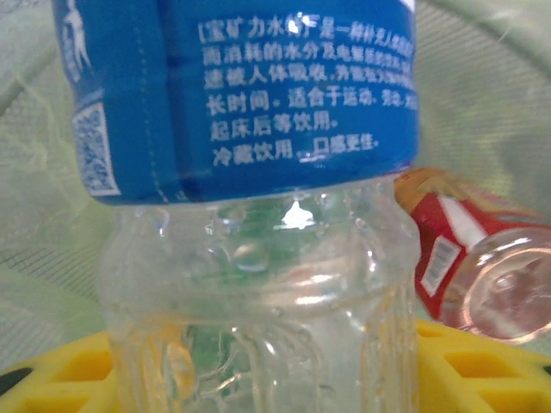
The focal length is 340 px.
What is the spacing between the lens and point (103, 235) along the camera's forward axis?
173mm

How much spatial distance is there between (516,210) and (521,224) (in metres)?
0.014

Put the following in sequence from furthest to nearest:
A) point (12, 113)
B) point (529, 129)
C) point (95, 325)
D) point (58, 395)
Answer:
point (529, 129) → point (95, 325) → point (12, 113) → point (58, 395)

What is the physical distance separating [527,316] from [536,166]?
0.269 ft

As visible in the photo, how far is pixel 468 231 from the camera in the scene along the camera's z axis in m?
0.139

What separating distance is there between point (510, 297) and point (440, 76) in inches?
4.89

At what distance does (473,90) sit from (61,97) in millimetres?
206

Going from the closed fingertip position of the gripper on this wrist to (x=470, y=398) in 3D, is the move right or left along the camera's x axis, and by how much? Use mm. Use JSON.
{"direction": "right", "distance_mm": 30}

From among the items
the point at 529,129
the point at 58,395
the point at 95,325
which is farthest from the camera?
the point at 529,129

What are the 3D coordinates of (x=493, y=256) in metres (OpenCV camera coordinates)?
(0.084, 0.019, 0.131)

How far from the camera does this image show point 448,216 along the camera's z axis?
15.2 centimetres

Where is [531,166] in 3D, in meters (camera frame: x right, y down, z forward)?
(0.133, -0.021, 0.177)

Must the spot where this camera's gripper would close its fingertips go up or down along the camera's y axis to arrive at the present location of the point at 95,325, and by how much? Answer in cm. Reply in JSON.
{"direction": "down", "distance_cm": 1.9}

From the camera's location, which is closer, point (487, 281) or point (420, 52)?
point (487, 281)

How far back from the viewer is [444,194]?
167mm

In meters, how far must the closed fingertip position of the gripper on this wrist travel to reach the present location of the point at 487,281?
0.092

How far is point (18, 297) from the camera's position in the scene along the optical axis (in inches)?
4.74

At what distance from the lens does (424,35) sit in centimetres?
18.0

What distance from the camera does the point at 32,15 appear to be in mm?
135

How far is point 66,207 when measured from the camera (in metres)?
0.152

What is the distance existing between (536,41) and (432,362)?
158mm

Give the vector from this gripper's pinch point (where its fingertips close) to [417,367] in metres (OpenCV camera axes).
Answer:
(0.028, -0.001, -0.021)

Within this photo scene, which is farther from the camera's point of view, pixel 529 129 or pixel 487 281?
pixel 529 129

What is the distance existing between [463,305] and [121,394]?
131 mm

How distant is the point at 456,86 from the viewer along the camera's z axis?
0.190 meters

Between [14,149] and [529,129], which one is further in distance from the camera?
[529,129]

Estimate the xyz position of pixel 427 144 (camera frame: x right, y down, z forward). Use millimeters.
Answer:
(102, -43, 231)
